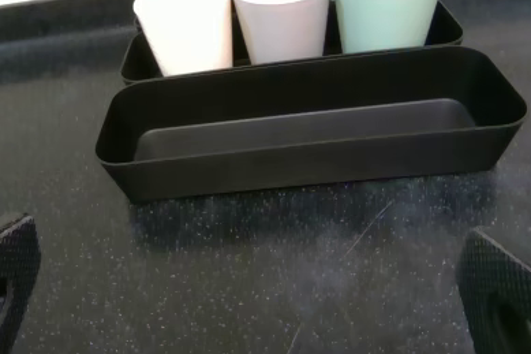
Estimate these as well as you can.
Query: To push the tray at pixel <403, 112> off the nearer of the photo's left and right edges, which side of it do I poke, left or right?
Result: left
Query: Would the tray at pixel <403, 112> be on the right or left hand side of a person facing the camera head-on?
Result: left
